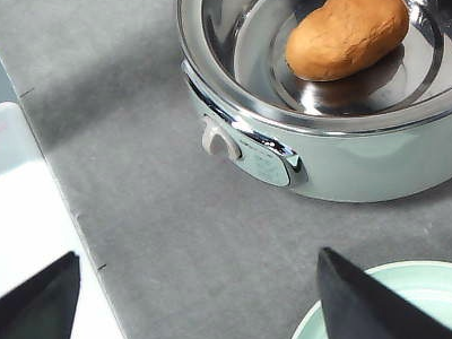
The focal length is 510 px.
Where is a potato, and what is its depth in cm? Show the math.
Position in the image: (344, 37)
Opposite edges: (324, 4), (370, 64)
Size in pixels = √((370 - 324)² + (64 - 4)²) = 76 px
Physical size ≈ 5.6 cm
Distance from the camera = focal length · physical size / size in pixels = 510 · 5.6 / 76 = 37.6 cm
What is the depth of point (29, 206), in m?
0.49
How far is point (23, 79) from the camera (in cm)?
56.5
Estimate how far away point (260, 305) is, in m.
0.40
